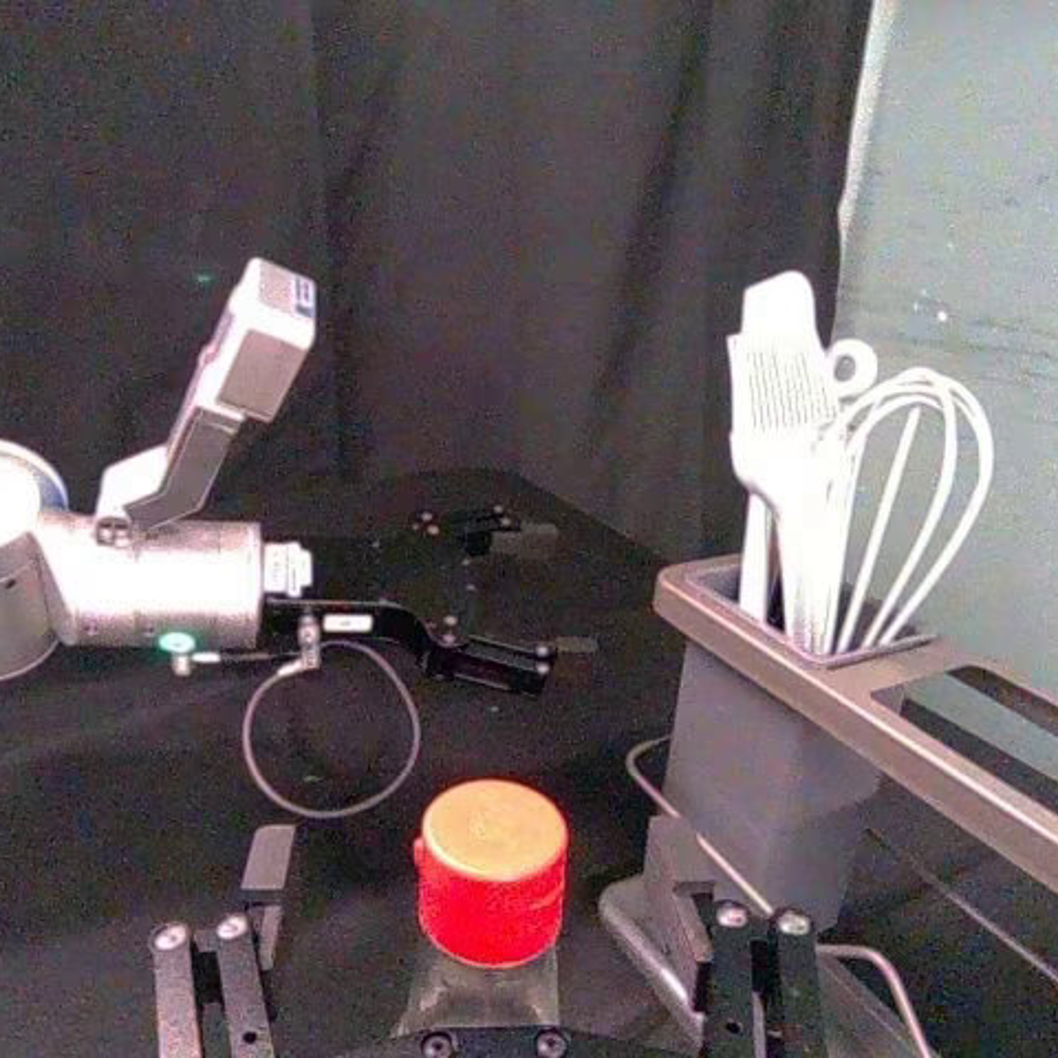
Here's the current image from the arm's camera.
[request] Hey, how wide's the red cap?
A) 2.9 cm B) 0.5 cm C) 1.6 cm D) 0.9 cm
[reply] A
